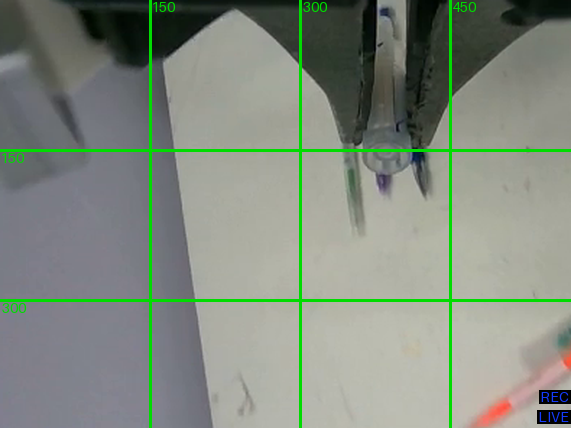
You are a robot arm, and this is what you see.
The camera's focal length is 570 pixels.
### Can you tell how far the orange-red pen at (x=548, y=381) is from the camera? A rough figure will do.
Seen from the camera, the orange-red pen at (x=548, y=381) lies at a depth of 313 millimeters.

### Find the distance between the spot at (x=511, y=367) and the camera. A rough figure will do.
Looking through the camera, the spot at (x=511, y=367) is about 338 millimeters away.

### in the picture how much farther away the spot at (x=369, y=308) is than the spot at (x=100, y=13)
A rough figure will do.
Depth-wise, the spot at (x=369, y=308) exceeds the spot at (x=100, y=13) by 259 millimeters.

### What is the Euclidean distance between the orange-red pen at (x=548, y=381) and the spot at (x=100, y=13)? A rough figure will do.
As the crow flies, the orange-red pen at (x=548, y=381) to the spot at (x=100, y=13) is 295 millimeters.

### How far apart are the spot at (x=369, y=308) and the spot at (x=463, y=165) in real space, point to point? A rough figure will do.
The segment joining the spot at (x=369, y=308) and the spot at (x=463, y=165) has a length of 144 millimeters.

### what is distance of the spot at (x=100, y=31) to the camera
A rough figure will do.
Relative to the camera, the spot at (x=100, y=31) sits at a depth of 189 millimeters.

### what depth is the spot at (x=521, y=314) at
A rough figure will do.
The range from the camera to the spot at (x=521, y=314) is 330 millimeters.

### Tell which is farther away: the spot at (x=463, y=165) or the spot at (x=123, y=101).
Of the spot at (x=463, y=165) and the spot at (x=123, y=101), the more distant from the viewpoint is the spot at (x=123, y=101).

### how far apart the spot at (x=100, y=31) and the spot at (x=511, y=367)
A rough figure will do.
The 3D distance between the spot at (x=100, y=31) and the spot at (x=511, y=367) comes to 294 millimeters.

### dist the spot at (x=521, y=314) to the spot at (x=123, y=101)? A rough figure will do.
The distance from the spot at (x=521, y=314) to the spot at (x=123, y=101) is 565 millimeters.

